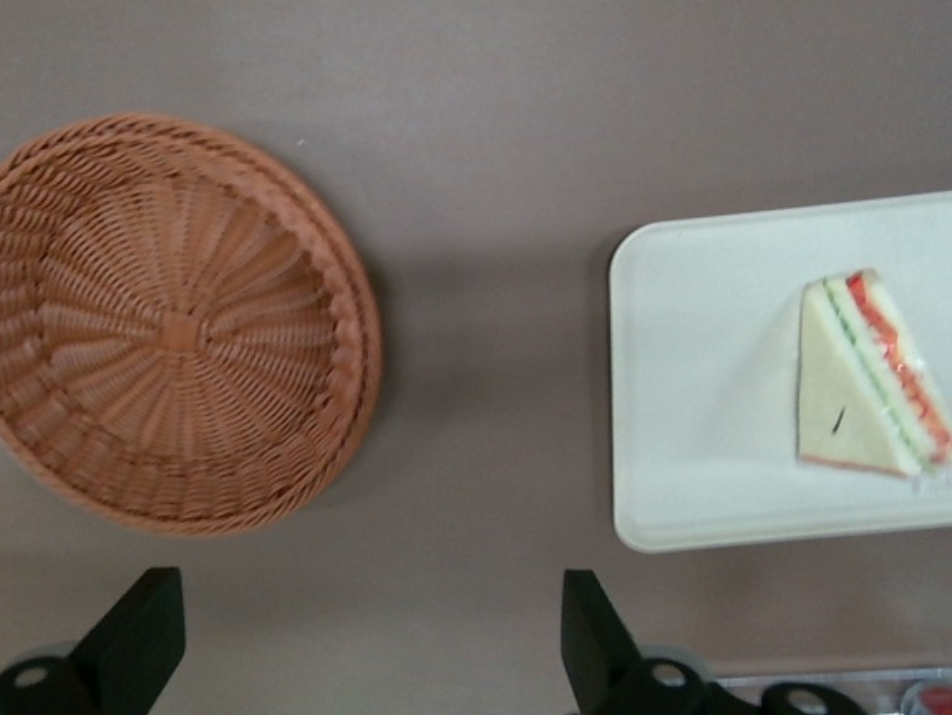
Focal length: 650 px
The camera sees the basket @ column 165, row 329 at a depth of 0.471 metres.
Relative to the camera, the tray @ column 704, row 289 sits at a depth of 0.466 metres.
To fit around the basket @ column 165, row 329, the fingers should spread 0.289 metres.
